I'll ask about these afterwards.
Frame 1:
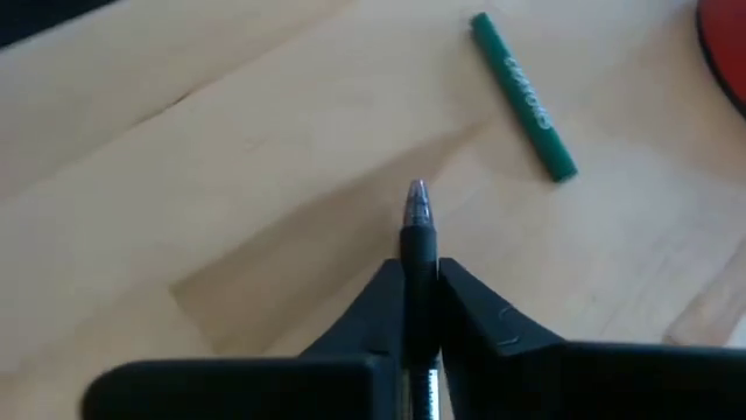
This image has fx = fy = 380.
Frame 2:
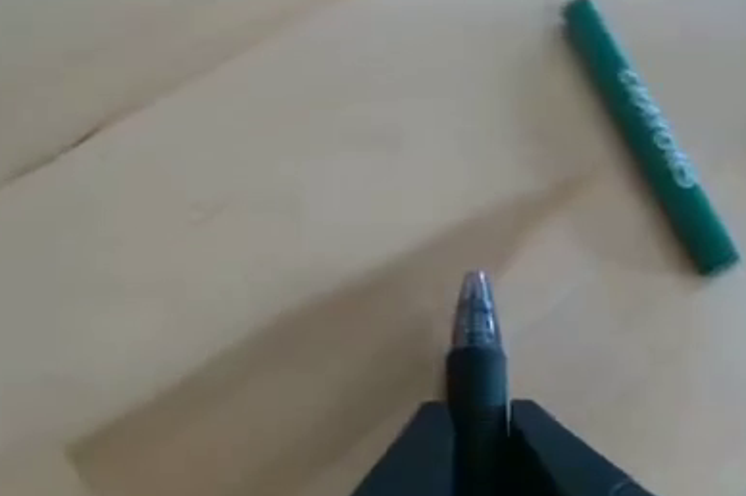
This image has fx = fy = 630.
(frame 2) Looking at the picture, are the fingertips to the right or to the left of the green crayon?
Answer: left
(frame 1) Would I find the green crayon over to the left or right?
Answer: right
